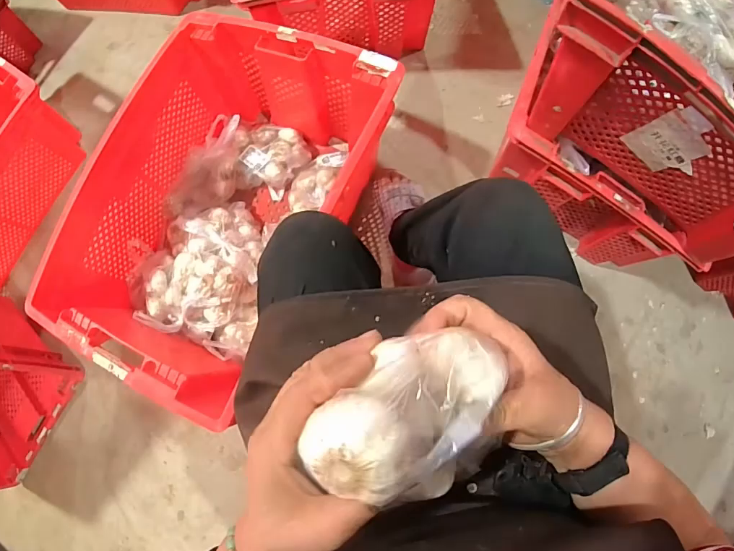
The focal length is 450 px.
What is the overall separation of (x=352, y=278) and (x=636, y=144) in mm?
448

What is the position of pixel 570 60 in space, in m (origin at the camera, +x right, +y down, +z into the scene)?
(0.241, -0.256, 0.436)

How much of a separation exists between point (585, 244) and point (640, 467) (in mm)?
707

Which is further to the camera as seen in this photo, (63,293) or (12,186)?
(12,186)

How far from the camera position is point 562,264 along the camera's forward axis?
42.6 cm

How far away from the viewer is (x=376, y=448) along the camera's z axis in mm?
193

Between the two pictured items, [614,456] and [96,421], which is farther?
[96,421]

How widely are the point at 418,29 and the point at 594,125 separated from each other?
51.3 cm

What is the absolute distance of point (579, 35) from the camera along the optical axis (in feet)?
1.28

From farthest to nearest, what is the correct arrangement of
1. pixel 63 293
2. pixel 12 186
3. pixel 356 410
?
pixel 12 186, pixel 63 293, pixel 356 410

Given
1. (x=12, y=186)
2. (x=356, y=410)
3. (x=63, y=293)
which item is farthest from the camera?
(x=12, y=186)

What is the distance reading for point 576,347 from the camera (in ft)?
1.32

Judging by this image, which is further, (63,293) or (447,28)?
(447,28)

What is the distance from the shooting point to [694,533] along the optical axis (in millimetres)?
234

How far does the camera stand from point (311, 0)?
2.393 feet

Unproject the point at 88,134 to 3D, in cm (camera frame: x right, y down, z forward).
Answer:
(-70.4, -39.9, 95.4)

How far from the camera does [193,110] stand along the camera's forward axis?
0.82 m

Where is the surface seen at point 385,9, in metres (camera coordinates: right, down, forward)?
(0.055, -0.548, 0.793)

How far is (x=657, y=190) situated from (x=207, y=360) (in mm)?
837

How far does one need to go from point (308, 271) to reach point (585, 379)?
0.966 ft

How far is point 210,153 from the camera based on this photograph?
84.3cm

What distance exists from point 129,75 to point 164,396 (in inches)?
36.02

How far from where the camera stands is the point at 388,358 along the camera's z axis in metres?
0.23
